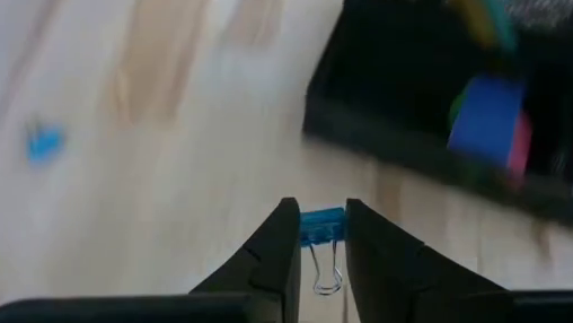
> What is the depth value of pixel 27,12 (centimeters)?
Depth: 20.7 centimeters.
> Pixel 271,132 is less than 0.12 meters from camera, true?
no
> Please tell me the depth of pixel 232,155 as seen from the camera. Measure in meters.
Estimated at 0.172 meters.
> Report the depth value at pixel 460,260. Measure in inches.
About 6.0 inches.
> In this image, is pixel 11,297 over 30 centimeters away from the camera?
no
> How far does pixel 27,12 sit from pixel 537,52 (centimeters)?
Best guess: 25.9 centimeters.
